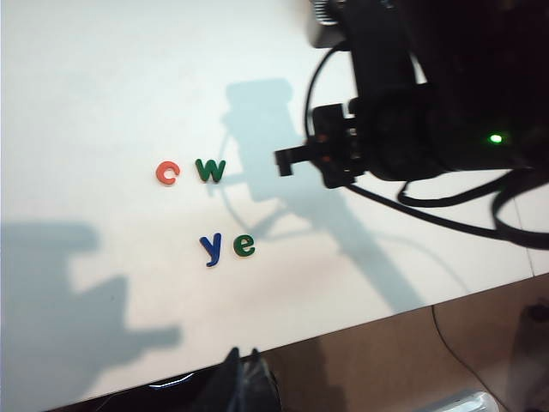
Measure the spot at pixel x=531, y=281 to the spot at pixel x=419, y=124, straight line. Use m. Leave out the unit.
1.772
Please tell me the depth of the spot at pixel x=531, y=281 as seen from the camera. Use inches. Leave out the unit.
65.2
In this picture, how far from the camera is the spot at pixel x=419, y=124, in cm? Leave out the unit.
22.3
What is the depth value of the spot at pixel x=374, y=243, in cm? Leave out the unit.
48.5
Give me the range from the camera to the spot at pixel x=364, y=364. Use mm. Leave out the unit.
1304
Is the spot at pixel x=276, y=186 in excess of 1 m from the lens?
No
